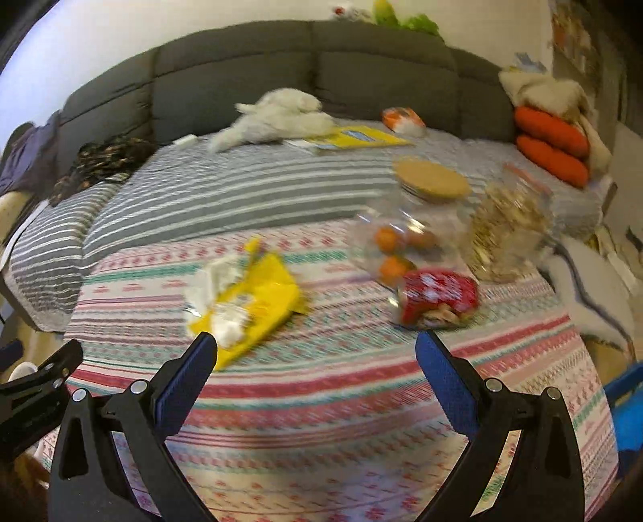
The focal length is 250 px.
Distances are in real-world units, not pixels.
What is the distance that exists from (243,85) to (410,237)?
0.73m

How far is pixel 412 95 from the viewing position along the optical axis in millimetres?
680

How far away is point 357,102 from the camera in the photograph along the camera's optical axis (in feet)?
2.26

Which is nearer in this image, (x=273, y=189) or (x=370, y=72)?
(x=273, y=189)

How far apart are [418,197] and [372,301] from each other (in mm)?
120

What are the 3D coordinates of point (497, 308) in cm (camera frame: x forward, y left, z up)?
(25.1, -22.9, -5.4)

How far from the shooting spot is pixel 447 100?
687 mm

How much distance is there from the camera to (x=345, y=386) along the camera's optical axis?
199mm

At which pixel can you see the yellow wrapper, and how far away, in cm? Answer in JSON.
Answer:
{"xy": [257, 305], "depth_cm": 24.3}

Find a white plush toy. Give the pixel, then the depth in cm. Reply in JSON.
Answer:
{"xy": [277, 119], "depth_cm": 45.9}

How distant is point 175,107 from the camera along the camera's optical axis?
0.60 metres

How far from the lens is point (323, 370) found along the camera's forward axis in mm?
212

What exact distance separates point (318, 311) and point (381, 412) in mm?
122

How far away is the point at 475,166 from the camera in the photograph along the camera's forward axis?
0.44 metres

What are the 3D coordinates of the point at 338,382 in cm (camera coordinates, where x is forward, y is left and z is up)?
(20.3, -2.0, -10.3)

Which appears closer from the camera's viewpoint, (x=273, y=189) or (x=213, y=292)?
(x=213, y=292)

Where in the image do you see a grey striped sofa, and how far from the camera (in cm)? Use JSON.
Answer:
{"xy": [241, 189], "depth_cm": 35.6}

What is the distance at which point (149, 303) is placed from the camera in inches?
10.31

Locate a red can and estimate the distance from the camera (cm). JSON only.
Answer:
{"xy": [438, 297], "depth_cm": 20.4}

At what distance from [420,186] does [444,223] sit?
0.158 feet

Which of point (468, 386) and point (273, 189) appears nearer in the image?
point (468, 386)
